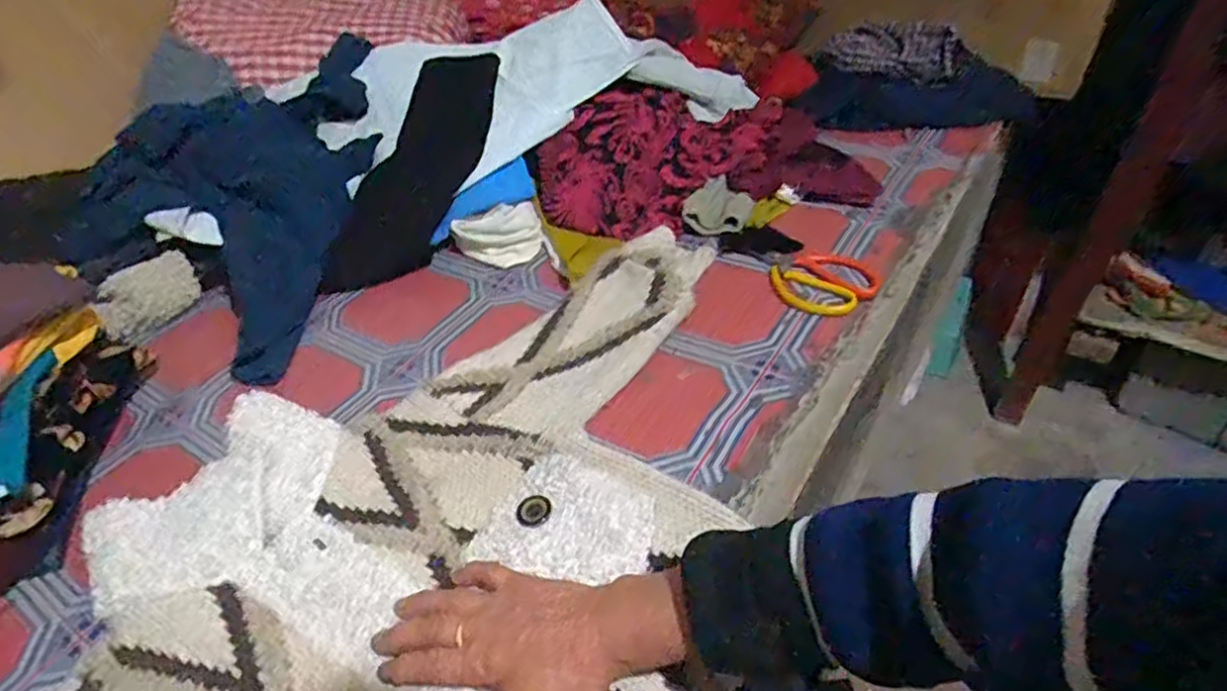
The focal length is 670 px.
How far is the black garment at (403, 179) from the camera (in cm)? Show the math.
Edges: (477, 55), (359, 289)
True span ≈ 34.2 cm
Apparent span = √((477 - 359)² + (289 - 55)²) = 262 px
Distance = focal length · true span / apparent span = 670 · 34.2 / 262 = 87.5 cm
